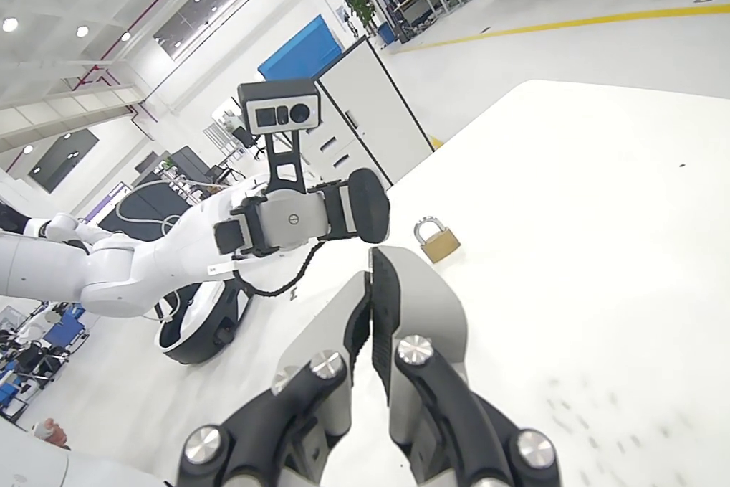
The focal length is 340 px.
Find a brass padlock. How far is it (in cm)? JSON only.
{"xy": [443, 243], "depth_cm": 43.8}
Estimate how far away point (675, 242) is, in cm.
27.0
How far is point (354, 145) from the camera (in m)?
2.205
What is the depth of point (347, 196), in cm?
27.4
